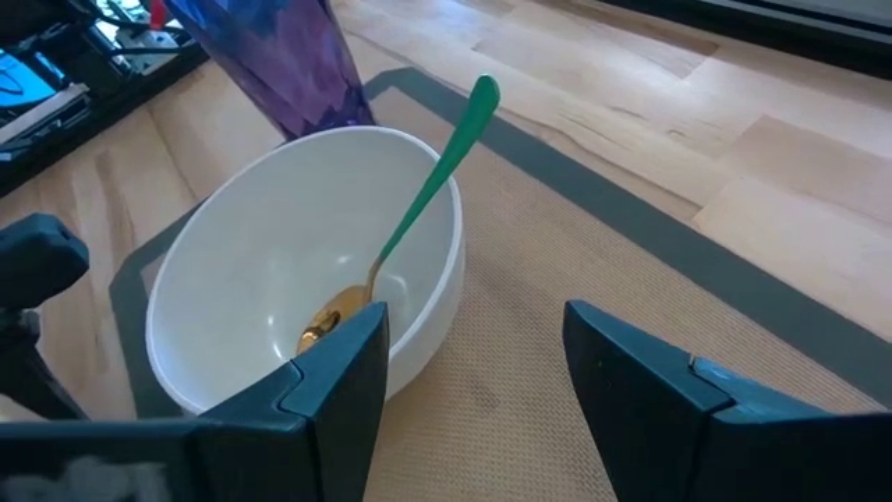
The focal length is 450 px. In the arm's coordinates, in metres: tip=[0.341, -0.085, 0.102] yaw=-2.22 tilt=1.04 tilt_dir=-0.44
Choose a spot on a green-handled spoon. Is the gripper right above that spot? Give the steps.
Green-handled spoon: pixel (417, 209)
Going straight down, the gripper lands at: (554, 436)
Gap right in the picture ~ -0.039 m
Gap up in the picture ~ 0.082 m
Picture right, in the arm's axes = (cos(yaw), sin(yaw)) = (cos(-2.22), sin(-2.22)) = (-0.605, -0.797)
Picture up, in the arm's axes = (-sin(yaw), cos(yaw)) = (0.797, -0.605)
Move = gap right * picture right + gap up * picture up = -0.039 * (-0.605, -0.797) + 0.082 * (0.797, -0.605) = (0.089, -0.019) m
Target = tip + move = (0.341, -0.085) + (0.089, -0.019) = (0.430, -0.104) m
Length of the move = sqrt(0.089**2 + (-0.019)**2) = 0.091 m
Lined up (within 0.02 m)? 0.091 >= 0.02, so no
